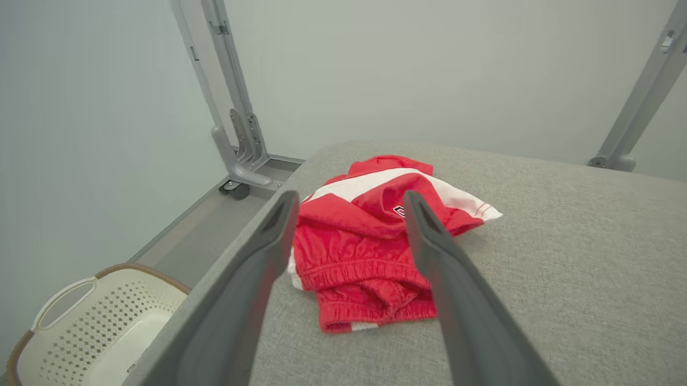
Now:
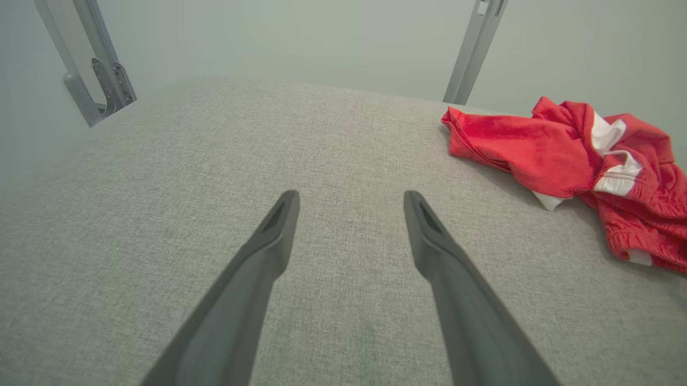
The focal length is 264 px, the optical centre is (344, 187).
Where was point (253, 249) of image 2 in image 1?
on the gripper
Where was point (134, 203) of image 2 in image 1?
[355, 356]
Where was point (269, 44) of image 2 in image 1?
[395, 94]
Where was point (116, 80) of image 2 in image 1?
[248, 127]
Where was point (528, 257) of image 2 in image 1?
out of view
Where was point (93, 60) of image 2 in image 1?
[231, 110]
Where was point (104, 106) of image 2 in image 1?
[237, 148]
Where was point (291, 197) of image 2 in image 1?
moved
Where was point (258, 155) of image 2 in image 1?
hidden
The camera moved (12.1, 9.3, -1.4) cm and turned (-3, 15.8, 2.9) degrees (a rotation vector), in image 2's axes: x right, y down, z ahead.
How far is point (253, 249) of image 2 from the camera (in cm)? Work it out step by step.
Match in image 1: it moves with the camera, so can't triangulate
Depth by eye ≈ 8.0 cm
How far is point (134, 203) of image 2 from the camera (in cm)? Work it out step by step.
Match in image 1: (355, 356)
Lens distortion: small
With the camera's turn undone = (355, 356) rotated by (3, -15.8, -2.9) degrees = (290, 342)
Shift in x = 290 - 134 = 156 px
Pixels from centre = 290 - 344 = -54 px
Depth = (focal length * move right - pixels from centre * move ahead) / shift = (264 * 12.1 - (-54) * (-1.4)) / 156 = (3194.4 - 75.6) / 156 = 3118.8 / 156 = 20.0 cm
